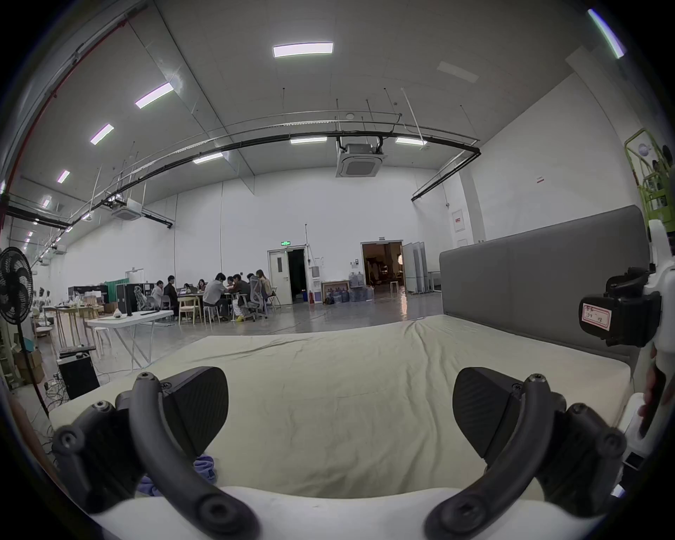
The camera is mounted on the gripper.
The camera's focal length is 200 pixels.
Please tell me the depth of pixel (192, 316) as seen from the camera.
1: 14.7 feet
2: 32.2 feet
-> 1
Please tell me the depth of pixel (453, 150) as seen from the camera.
1: 20.0 feet
2: 9.8 feet
-> 1
Please tell me the depth of pixel (424, 275) as seen from the camera.
1: 11.3 feet
2: 5.9 feet
3: 21.4 feet
4: 40.8 feet
-> 3
Please tell me the depth of pixel (192, 221) as seen from the camera.
1: 31.5 feet
2: 22.4 feet
-> 2
Please tell me the depth of pixel (469, 222) as seen from the camera.
1: 21.5 feet
2: 11.9 feet
3: 38.9 feet
-> 1
Please tell me the depth of pixel (200, 222) as seen from the camera.
1: 22.5 feet
2: 38.7 feet
3: 66.7 feet
-> 1
